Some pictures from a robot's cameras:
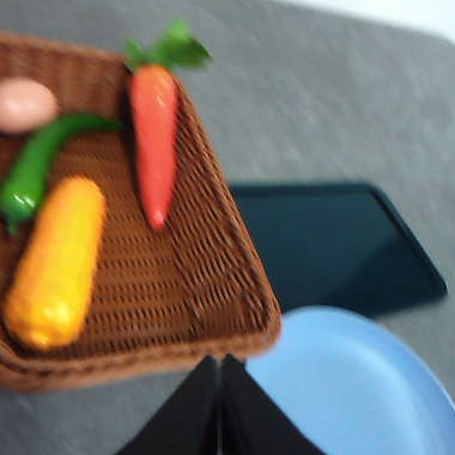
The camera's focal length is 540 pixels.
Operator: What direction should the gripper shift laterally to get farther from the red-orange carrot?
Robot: right
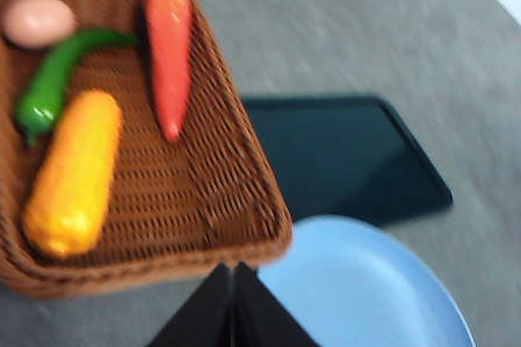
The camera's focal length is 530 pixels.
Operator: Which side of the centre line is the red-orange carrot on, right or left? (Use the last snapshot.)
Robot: left
